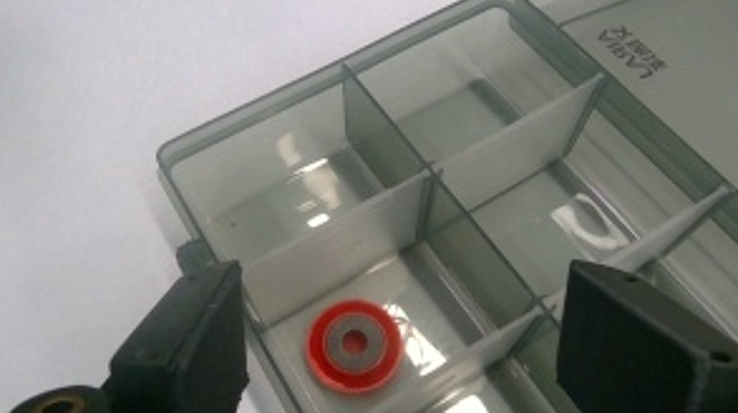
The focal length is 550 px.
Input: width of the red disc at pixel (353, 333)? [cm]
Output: The red disc at pixel (353, 333): about 2.8 cm.
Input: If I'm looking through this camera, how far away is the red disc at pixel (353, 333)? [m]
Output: It's 0.169 m away.
